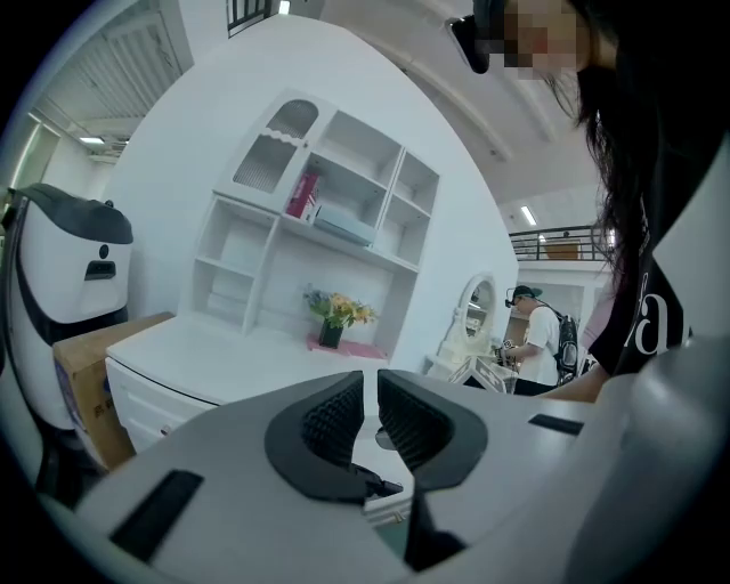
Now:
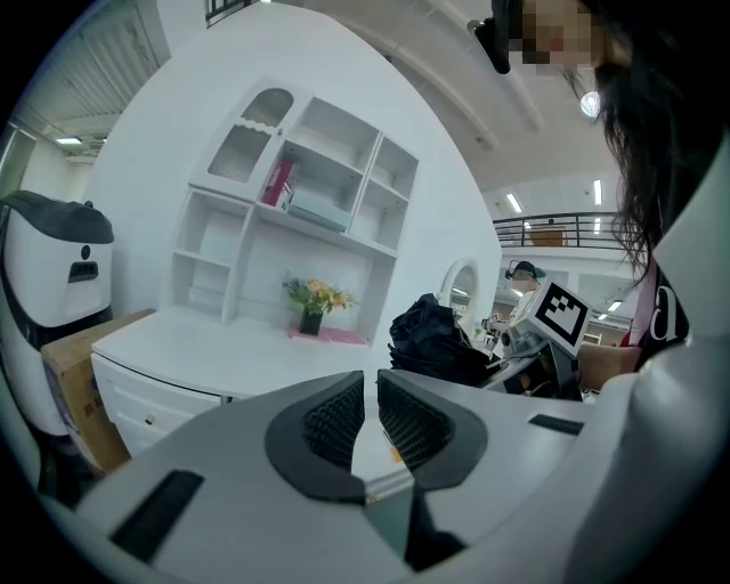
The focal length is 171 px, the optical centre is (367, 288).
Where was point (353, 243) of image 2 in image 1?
[375, 257]
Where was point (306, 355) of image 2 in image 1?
[327, 369]
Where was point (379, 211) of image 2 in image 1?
[400, 225]
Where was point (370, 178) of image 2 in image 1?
[393, 193]
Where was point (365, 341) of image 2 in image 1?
[383, 356]
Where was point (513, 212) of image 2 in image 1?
[528, 225]
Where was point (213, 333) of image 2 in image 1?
[233, 343]
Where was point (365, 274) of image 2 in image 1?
[385, 288]
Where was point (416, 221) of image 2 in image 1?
[436, 236]
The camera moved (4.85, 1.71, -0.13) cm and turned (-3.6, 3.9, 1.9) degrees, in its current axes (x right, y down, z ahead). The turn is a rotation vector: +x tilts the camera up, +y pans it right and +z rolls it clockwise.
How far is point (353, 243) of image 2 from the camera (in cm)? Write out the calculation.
Same point in image 1: (375, 257)
Lens distortion: small
With the camera's turn undone = (375, 257) rotated by (3.6, -3.9, -1.9) degrees = (362, 246)
Disparity in x = 362 - 353 = 9 px, too small to triangulate
Depth ≈ 84.3 cm
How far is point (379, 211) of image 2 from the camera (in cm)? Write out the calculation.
Same point in image 1: (400, 225)
Lens distortion: small
With the camera's turn undone = (400, 225) rotated by (3.6, -3.9, -1.9) degrees = (386, 212)
Disparity in x = 386 - 379 = 7 px, too small to triangulate
Depth ≈ 106.2 cm
